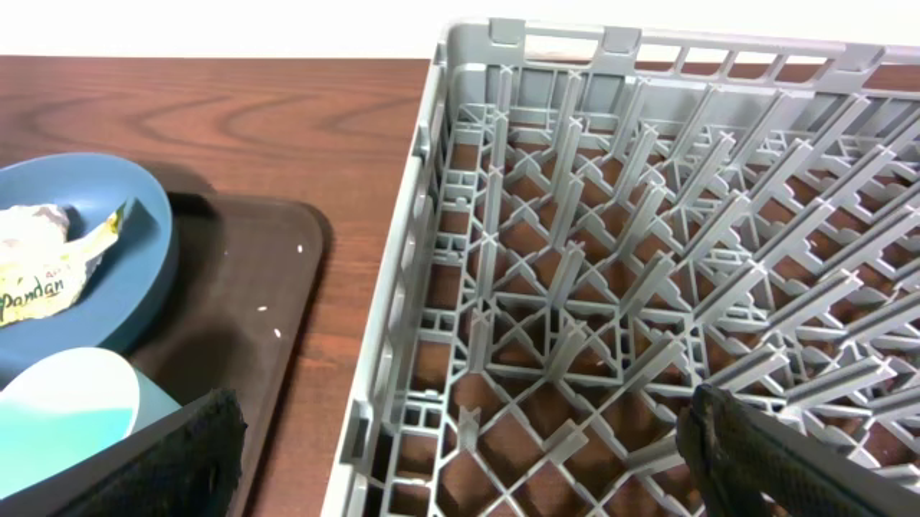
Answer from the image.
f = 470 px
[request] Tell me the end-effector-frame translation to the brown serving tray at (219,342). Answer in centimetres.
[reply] left by 17.7 centimetres; down by 13.0 centimetres; forward by 21.4 centimetres
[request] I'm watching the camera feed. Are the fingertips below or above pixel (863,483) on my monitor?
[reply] above
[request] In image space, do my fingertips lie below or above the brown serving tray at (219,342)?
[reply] below
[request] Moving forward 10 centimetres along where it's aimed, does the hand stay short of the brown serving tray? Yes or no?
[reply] yes
